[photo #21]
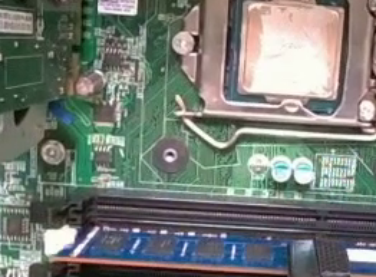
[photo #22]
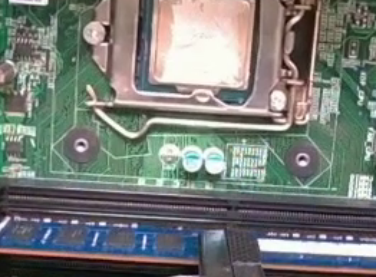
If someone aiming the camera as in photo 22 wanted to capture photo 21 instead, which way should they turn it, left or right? Left
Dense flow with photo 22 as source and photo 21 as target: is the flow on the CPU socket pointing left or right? Right
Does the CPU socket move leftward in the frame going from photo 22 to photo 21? No
